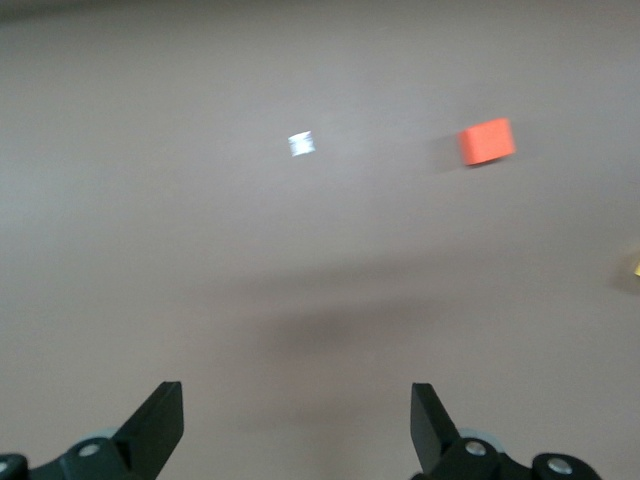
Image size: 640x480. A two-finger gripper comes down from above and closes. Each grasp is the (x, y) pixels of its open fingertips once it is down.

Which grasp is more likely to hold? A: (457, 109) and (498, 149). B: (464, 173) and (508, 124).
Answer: B

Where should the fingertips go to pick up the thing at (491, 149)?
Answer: [[470, 113], [491, 173]]

